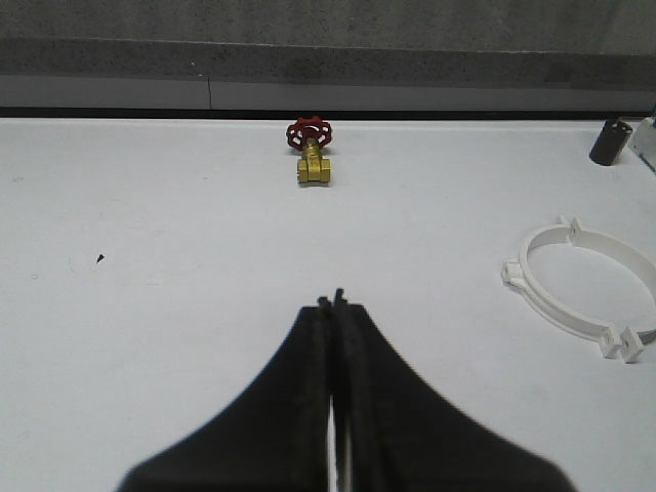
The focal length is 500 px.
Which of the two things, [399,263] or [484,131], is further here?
[484,131]

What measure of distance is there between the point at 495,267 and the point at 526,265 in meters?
0.029

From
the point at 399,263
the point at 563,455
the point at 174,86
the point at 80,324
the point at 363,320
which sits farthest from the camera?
the point at 174,86

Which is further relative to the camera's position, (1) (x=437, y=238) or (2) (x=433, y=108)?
(2) (x=433, y=108)

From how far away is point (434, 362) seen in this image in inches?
15.32

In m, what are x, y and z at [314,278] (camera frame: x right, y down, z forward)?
(-0.013, 0.049, 0.444)

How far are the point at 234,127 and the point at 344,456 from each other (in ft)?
1.814

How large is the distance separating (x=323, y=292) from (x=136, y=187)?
0.752 feet

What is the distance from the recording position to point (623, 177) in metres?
0.590

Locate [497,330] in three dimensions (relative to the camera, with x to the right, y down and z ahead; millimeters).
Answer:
(139, 88, 416)

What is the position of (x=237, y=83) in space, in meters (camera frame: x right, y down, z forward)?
(-0.108, -0.165, 0.595)

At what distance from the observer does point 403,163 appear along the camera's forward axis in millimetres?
582

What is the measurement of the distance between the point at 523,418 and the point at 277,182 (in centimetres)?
32.0

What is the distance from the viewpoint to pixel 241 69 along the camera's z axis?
1.906 ft

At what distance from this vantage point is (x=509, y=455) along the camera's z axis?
0.062 meters

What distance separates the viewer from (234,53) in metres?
0.566

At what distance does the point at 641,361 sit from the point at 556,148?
0.996 feet

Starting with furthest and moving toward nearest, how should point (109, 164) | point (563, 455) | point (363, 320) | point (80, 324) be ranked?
point (109, 164) → point (80, 324) → point (563, 455) → point (363, 320)

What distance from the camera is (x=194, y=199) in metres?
0.509

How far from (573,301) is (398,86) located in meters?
0.322

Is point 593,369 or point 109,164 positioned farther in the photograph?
point 109,164

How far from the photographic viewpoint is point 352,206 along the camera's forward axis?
1.708 feet

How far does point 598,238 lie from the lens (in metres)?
0.495
